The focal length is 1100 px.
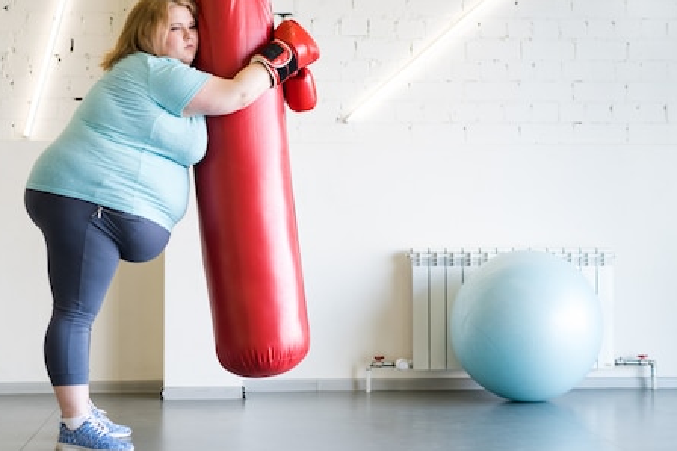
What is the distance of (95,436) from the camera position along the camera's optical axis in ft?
11.6

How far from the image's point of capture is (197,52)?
3.29m

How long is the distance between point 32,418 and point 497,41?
2.91 m

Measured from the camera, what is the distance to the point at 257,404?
4.93 metres

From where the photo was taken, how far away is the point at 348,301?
545 cm

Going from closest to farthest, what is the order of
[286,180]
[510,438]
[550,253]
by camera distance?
1. [286,180]
2. [510,438]
3. [550,253]

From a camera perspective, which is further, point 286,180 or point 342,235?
point 342,235

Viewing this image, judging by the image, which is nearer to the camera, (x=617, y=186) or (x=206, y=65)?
(x=206, y=65)

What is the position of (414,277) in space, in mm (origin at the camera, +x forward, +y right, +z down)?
(5394, 372, 254)

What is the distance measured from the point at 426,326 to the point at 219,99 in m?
2.57

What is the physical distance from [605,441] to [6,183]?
120 inches

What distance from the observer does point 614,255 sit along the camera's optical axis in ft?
18.2

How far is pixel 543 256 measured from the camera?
4932mm

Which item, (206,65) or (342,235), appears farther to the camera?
(342,235)

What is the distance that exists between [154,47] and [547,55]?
2.87 m

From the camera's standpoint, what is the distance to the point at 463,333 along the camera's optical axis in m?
4.89

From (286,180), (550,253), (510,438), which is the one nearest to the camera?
(286,180)

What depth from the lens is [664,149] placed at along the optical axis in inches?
223

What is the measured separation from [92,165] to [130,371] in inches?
91.4

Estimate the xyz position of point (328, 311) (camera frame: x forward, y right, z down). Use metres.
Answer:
(5.43, -0.05, 0.42)

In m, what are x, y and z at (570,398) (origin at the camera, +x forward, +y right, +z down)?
(5.13, 1.07, 0.80)

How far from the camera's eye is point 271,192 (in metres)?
3.17

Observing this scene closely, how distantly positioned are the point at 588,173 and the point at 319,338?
1.59m
